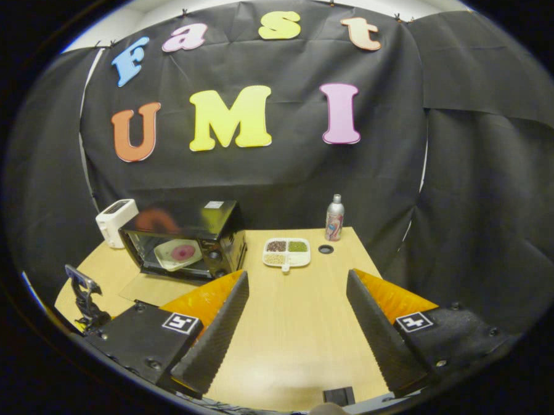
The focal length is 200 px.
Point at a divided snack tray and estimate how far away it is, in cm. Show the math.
Position in the image: (285, 258)
Edges: (262, 255), (310, 255)
Size in pixels = 310 − 262 = 48 px
True size ≈ 15.7 cm
Distance = focal length × true size ÷ size in pixels = 200 × 15.7 ÷ 48 = 65.4 cm
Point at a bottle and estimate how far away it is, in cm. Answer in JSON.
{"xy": [334, 212], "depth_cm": 68.5}
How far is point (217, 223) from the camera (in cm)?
48.5
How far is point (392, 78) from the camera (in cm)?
68.6
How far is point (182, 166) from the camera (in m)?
0.763
